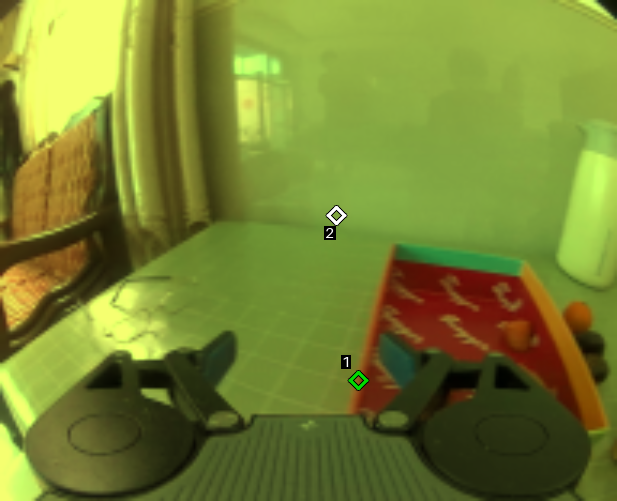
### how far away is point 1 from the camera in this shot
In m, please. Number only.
0.145

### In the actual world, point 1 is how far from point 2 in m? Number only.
0.446

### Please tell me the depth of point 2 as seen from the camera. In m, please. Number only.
0.560

